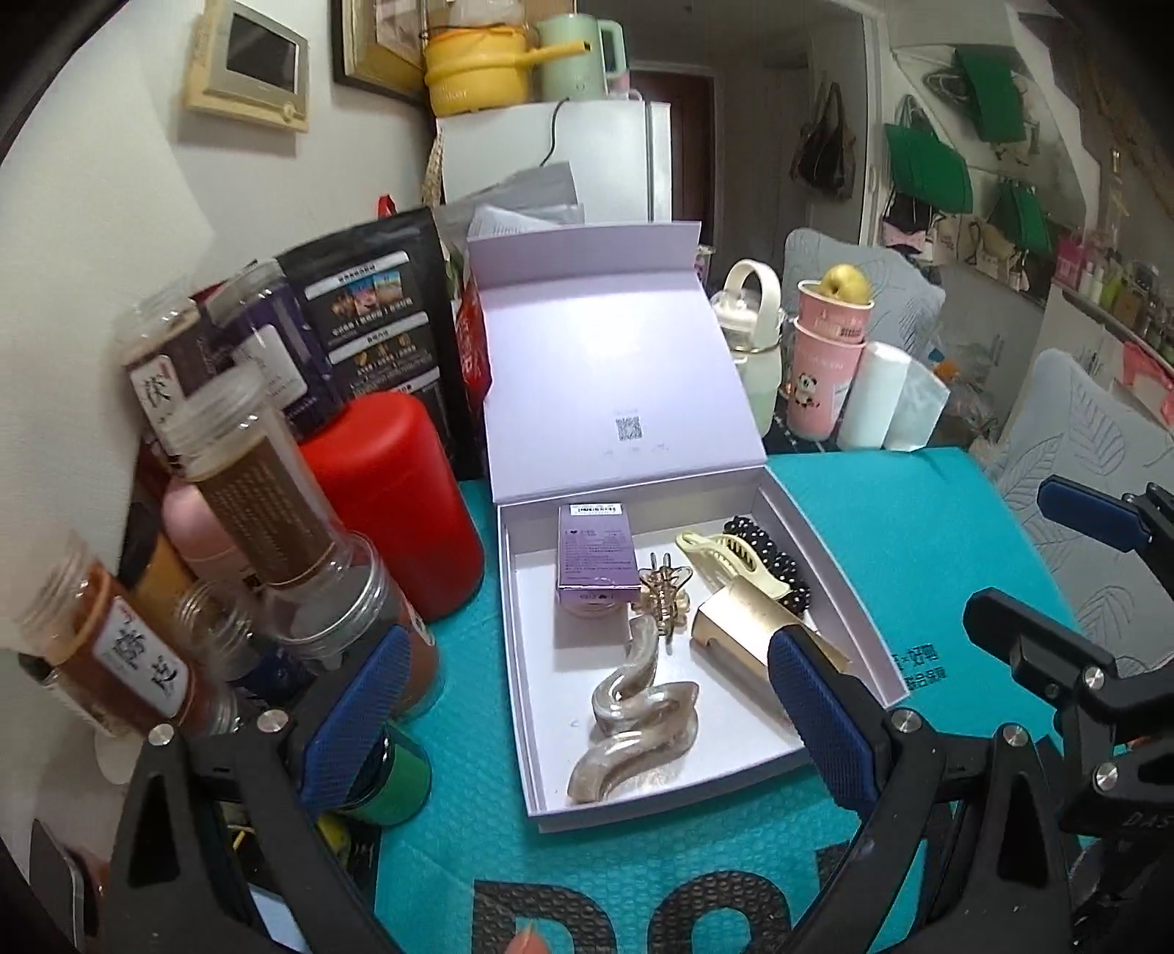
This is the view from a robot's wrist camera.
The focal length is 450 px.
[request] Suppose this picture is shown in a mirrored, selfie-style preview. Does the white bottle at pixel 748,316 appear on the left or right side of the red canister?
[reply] left
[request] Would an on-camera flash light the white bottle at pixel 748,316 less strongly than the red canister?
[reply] yes
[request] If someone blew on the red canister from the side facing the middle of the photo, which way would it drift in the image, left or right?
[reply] left
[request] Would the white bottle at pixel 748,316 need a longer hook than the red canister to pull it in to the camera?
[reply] yes
